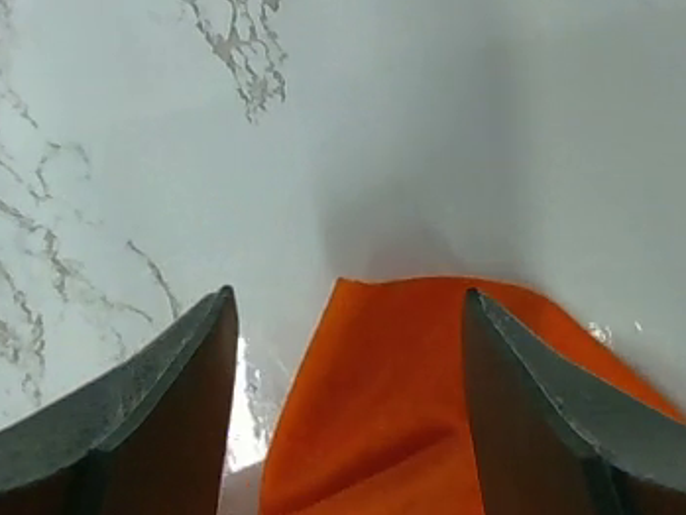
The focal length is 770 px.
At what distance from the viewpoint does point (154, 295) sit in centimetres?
20.0

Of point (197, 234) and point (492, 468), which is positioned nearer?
point (492, 468)

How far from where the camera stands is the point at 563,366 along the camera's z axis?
0.106 metres

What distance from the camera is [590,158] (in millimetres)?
178

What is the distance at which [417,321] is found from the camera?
0.179 meters

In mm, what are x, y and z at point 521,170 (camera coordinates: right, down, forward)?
(43, -21, 181)

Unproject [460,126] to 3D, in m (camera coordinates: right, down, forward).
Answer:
(0.028, -0.031, 0.182)

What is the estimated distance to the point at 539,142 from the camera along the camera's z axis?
0.589 feet

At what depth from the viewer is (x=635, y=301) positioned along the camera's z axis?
7.09 inches

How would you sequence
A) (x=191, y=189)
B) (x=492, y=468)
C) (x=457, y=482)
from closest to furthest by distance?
(x=492, y=468) < (x=457, y=482) < (x=191, y=189)

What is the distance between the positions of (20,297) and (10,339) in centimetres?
1.2

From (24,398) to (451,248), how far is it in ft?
0.395

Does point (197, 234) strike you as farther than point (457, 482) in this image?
Yes

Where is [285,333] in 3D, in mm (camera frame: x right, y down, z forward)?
(-14, 19, 195)

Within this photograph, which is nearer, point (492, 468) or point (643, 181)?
point (492, 468)

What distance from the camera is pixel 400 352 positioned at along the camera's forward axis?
0.586ft

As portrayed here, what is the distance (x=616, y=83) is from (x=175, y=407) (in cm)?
12.8

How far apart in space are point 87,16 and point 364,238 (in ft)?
0.300

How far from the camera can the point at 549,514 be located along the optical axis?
0.278ft

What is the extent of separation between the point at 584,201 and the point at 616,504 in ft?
0.411

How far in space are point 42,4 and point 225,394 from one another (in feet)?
0.399

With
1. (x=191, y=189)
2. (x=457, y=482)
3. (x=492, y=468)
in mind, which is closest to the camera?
(x=492, y=468)

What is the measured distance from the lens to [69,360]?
205 millimetres
